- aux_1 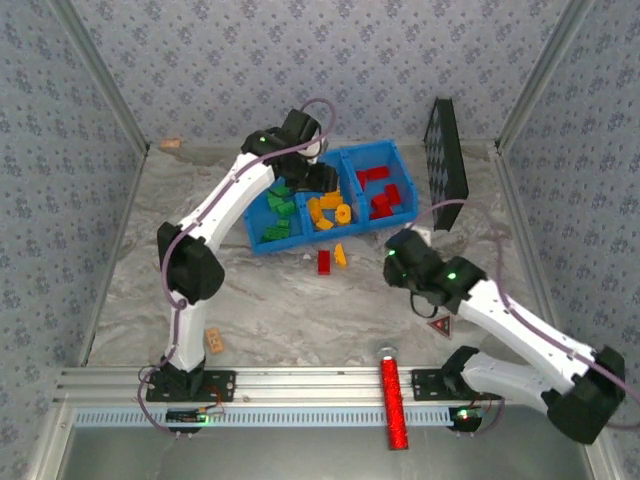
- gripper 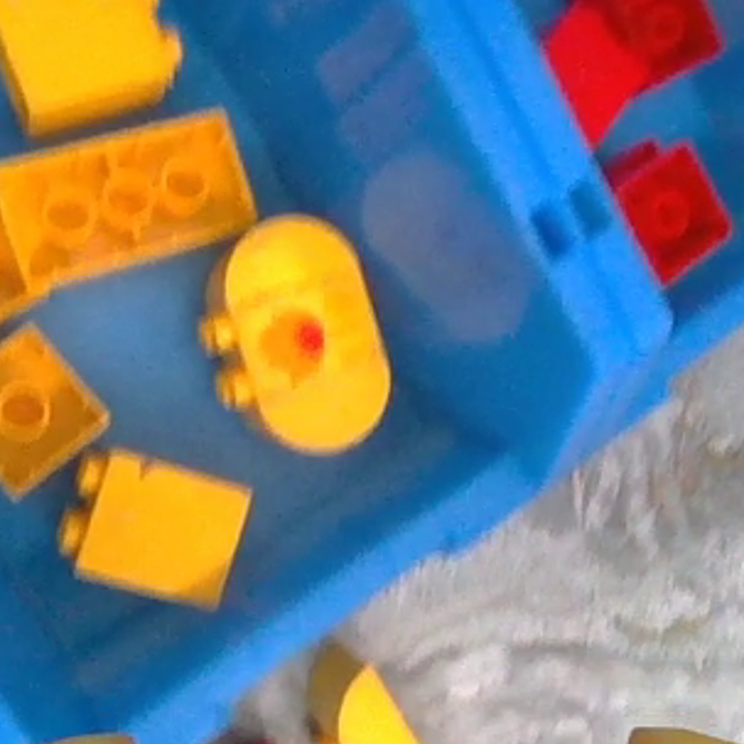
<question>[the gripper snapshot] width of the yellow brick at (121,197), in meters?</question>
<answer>0.034 m</answer>
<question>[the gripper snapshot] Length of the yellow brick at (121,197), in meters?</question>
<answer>0.065 m</answer>
